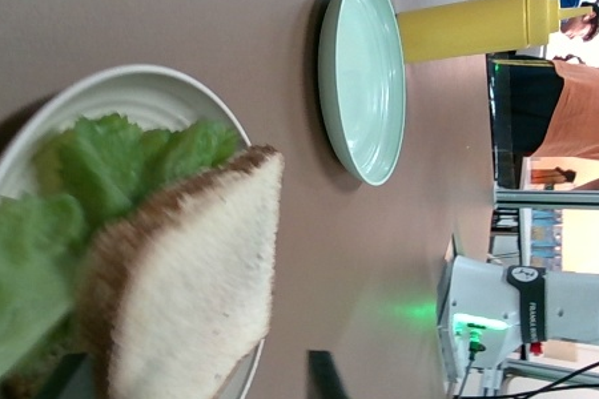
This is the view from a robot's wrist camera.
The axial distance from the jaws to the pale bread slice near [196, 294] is 40 millimeters.
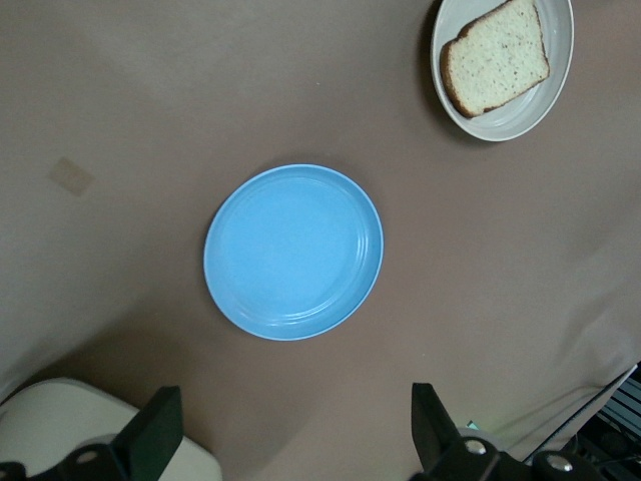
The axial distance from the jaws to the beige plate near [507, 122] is 332 millimeters.
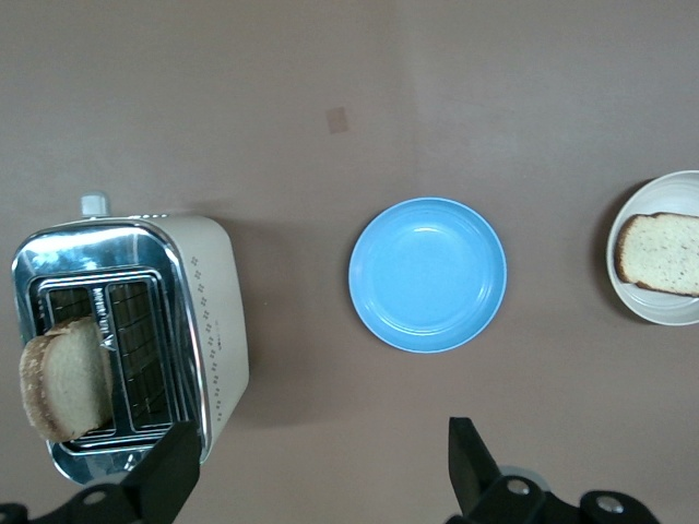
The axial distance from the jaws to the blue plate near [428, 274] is 387 millimeters.
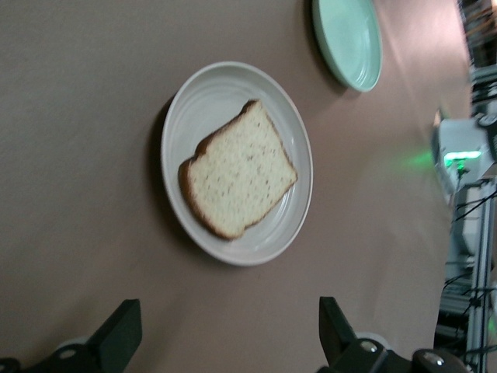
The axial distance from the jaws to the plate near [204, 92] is 135 millimeters.
